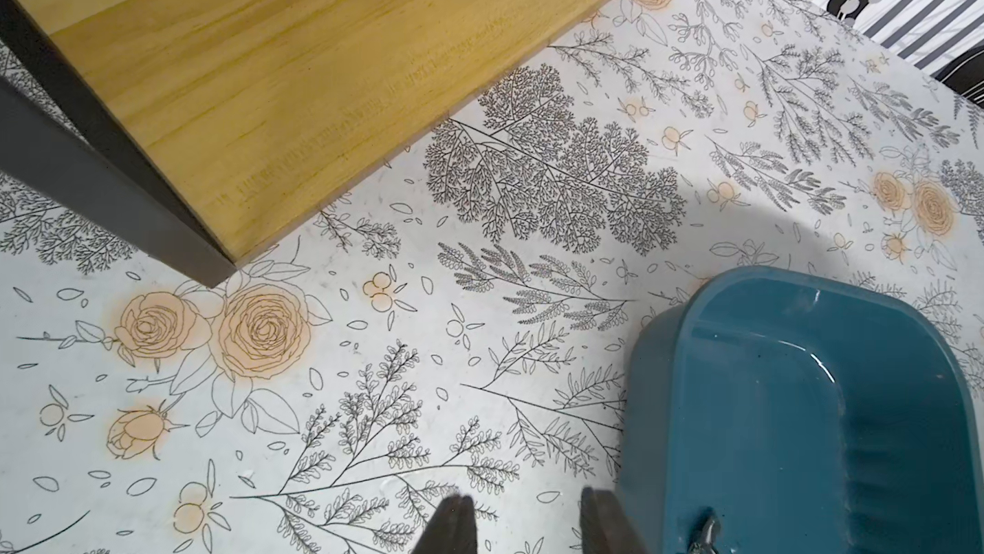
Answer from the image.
Prompt: So is the flower-printed table cover at (x=157, y=465) left of the fingers, or right of them?
Response: left

Prompt: Determine if the end effector, advanced 150mm along its pointing direction, would still be short of the flower-printed table cover at (x=157, y=465). True or false?
Response: False

